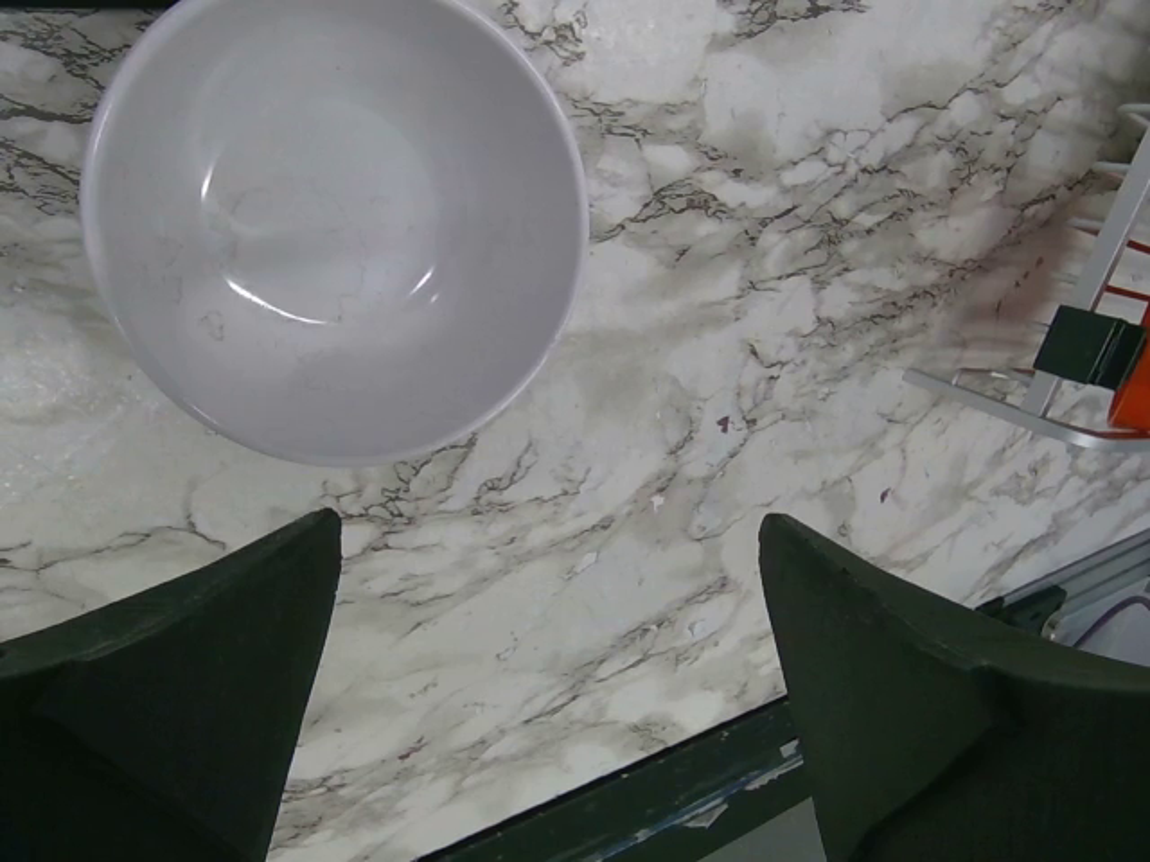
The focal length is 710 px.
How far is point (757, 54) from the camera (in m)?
0.247
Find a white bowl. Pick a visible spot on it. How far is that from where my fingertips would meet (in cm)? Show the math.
Where the fingertips would meet: pixel (549, 529), depth ≈ 14.9 cm
White bowl: pixel (336, 218), depth ≈ 19.7 cm
Ahead = object depth − fingertip depth = 19.7 − 14.9 = 4.8 cm
Right of the fingertips ≈ -6.2 cm
Down from the fingertips ≈ -8.1 cm
Distance = √(ahead² + right² + down²) = √(4.8² + (-6.2)² + (-8.1)²) = 11.3 cm
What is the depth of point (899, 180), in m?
0.308
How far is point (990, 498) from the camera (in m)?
0.483
